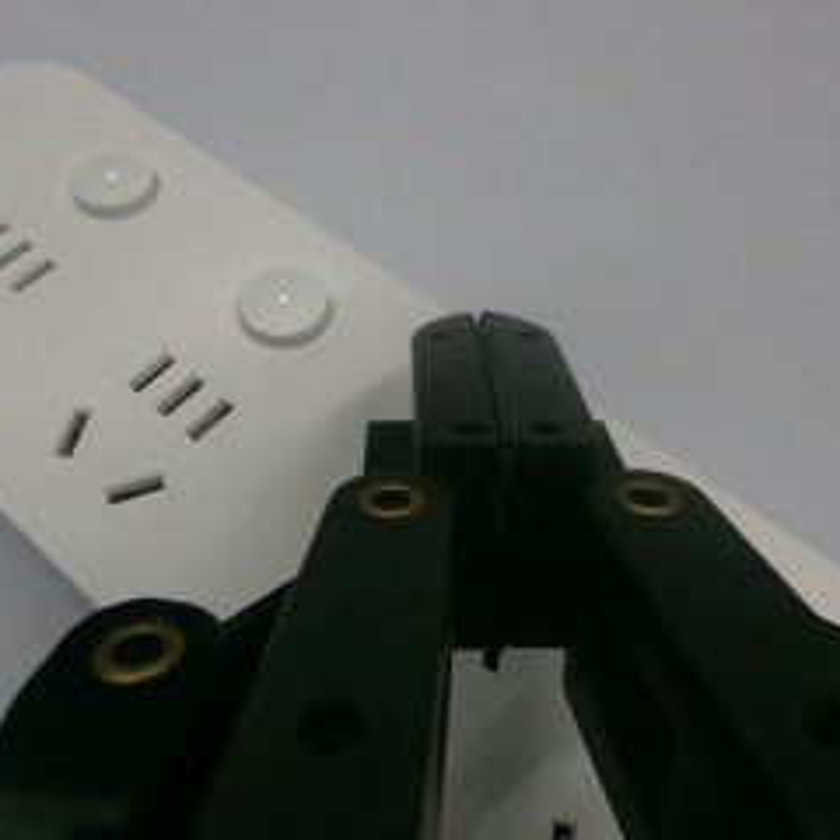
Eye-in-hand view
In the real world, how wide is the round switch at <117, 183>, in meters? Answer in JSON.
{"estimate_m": 0.015}
